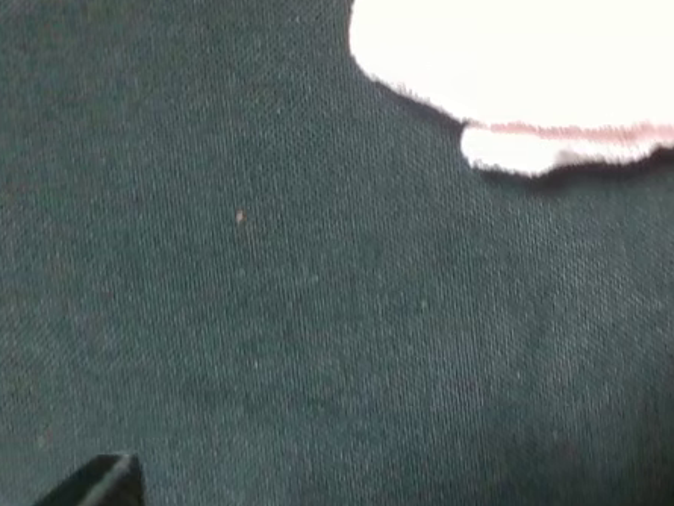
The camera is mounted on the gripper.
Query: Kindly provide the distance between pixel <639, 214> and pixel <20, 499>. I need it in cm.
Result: Estimated: 22.1cm.
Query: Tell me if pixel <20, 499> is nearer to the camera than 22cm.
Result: no
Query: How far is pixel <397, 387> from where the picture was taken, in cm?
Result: Roughly 30.0cm from the viewpoint.
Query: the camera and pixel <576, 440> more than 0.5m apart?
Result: no
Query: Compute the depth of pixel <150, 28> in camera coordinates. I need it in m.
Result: Somewhere near 0.299m.
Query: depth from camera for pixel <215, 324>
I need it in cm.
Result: The camera is 30.1cm from pixel <215, 324>.
